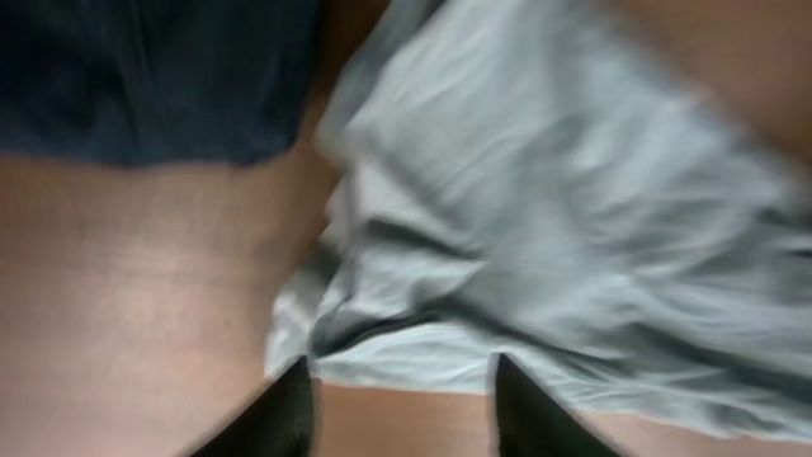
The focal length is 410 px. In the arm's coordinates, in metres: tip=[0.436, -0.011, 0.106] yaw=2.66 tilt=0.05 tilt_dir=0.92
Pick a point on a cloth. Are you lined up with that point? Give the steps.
Cloth: at (571, 230)
Where the gripper would land: (409, 187)
Offset right in the image ~ 0.082 m
Offset up in the image ~ -0.025 m
Image right, in the arm's axes = (cos(yaw), sin(yaw)) = (cos(2.66), sin(2.66)) = (-0.886, 0.463)
Image up, in the arm's axes = (-sin(yaw), cos(yaw)) = (-0.463, -0.886)
Move = offset right * image right + offset up * image up = 0.082 * (-0.886, 0.463) + (-0.025) * (-0.463, -0.886) = (-0.061, 0.060) m
New position = tip + move = (0.436, -0.011) + (-0.061, 0.060) = (0.375, 0.049) m
Length of the move = sqrt((-0.061)**2 + 0.060**2) = 0.086 m
Lined up (within 0.02 m)? 0.086 >= 0.02, so no
